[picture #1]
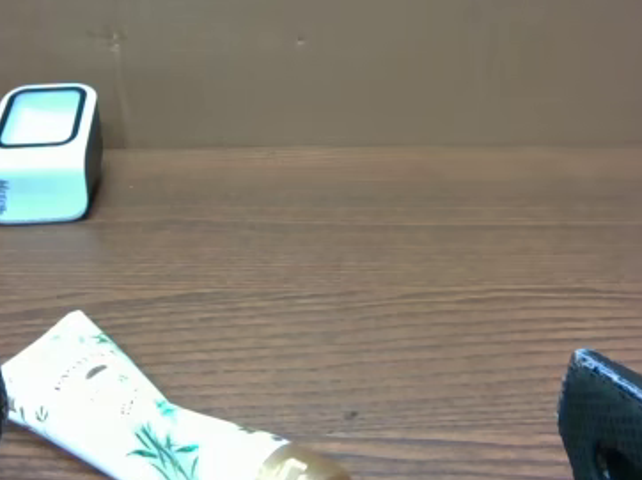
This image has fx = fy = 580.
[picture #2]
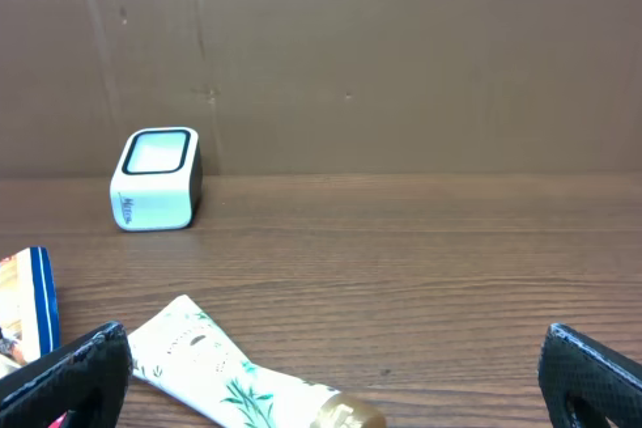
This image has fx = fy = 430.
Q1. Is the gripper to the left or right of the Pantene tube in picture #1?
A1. Right

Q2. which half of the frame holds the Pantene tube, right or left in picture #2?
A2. Left

